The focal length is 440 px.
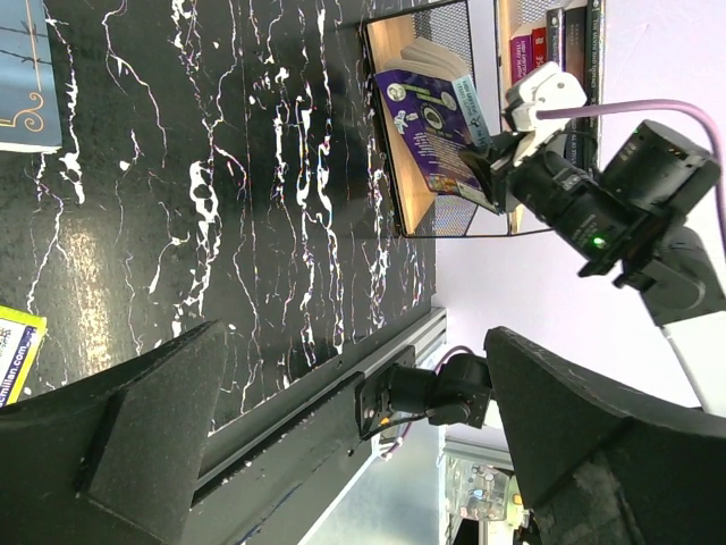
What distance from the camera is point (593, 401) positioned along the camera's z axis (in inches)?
3.27

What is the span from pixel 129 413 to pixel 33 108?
17.8 cm

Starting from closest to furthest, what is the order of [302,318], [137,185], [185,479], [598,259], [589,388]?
1. [589,388]
2. [185,479]
3. [137,185]
4. [598,259]
5. [302,318]

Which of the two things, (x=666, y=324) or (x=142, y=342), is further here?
(x=666, y=324)

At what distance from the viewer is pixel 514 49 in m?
0.506

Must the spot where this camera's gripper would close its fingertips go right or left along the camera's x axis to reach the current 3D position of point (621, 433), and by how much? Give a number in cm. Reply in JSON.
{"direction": "right", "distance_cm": 4.5}

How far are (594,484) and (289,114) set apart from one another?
1.295 ft

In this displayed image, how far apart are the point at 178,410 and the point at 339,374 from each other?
43.9cm

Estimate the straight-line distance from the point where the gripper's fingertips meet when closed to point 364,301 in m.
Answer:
0.418

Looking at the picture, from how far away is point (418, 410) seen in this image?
59.1 cm

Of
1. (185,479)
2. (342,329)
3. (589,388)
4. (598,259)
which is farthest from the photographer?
(342,329)

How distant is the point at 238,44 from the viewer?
0.344 metres

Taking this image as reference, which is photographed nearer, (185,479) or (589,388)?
(589,388)

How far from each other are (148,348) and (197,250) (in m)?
0.076

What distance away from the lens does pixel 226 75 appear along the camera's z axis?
334 mm

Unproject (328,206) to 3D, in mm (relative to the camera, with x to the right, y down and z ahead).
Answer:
(-39, -76, 476)

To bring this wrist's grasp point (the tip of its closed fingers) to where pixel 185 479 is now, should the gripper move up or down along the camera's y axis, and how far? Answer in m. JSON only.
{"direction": "down", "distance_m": 0.033}

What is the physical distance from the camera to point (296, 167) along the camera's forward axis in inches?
16.58

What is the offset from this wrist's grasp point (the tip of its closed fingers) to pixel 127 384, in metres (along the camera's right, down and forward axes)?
(-0.046, 0.002, -0.061)

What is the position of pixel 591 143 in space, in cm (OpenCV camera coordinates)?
(26.4, -15.5, 51.1)

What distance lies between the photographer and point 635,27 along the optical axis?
69.8 cm

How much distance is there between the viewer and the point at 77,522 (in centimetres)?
7.2

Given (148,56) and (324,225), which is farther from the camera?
(324,225)

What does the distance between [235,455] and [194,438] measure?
277 millimetres

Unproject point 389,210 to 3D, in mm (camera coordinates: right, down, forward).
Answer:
(36, -94, 631)

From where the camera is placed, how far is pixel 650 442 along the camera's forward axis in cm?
6.6

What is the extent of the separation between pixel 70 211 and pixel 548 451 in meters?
0.252
